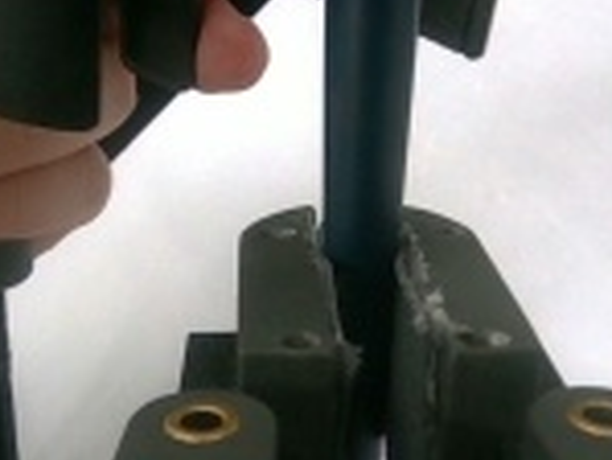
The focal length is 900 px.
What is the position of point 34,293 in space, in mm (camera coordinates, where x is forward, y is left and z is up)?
(447, 137, -32)

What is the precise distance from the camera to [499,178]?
27.9 cm

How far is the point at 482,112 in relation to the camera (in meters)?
0.307

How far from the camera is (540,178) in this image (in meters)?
0.268

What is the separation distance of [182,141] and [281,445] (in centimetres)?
37.8

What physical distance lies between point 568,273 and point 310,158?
0.144 m

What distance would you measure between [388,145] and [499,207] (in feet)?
0.607

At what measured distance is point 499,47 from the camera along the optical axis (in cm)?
32.5

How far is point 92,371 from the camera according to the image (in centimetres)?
36.2

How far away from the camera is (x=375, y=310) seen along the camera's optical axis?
0.101 metres

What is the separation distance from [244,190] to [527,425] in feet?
1.013

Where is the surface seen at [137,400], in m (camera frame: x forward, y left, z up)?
(0.329, 0.063, -0.064)

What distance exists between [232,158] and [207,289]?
0.078m

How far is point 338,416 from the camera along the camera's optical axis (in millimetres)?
79

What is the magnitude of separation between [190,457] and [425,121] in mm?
268

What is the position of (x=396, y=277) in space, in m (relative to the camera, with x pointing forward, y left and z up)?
(0.098, -0.010, -0.005)

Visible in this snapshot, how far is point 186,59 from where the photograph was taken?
0.179 metres

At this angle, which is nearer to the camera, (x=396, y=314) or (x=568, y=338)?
(x=396, y=314)

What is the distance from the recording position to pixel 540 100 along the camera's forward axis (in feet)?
0.955
